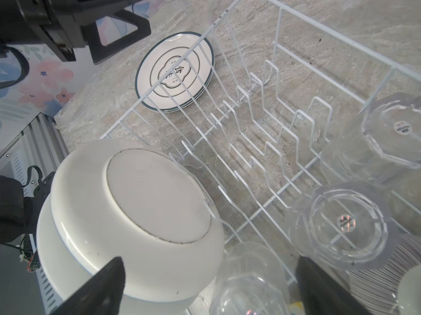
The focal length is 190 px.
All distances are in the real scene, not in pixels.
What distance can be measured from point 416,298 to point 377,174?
0.096 m

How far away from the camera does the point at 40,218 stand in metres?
0.163

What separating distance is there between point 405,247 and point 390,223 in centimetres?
6.3

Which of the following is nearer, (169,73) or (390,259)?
(390,259)

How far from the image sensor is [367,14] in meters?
0.322

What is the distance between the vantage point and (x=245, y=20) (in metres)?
0.401

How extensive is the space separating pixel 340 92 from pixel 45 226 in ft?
1.320

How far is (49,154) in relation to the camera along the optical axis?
1.529 feet

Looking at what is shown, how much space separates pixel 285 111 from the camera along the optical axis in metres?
0.315

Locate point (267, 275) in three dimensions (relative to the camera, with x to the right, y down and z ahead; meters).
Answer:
(0.049, 0.096, 0.160)

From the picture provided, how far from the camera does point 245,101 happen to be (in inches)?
13.55

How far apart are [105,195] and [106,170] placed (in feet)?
0.091

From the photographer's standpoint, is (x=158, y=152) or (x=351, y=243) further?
(x=158, y=152)

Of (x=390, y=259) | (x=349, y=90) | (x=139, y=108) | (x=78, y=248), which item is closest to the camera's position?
(x=78, y=248)

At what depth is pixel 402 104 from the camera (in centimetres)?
16.7

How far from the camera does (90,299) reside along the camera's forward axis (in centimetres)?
6.8

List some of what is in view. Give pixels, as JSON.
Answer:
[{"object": "dish rack", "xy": [391, 68]}, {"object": "purple-striped bowl", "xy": [385, 268]}]

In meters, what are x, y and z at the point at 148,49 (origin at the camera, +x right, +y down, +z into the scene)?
(-0.154, -0.253, 0.472)
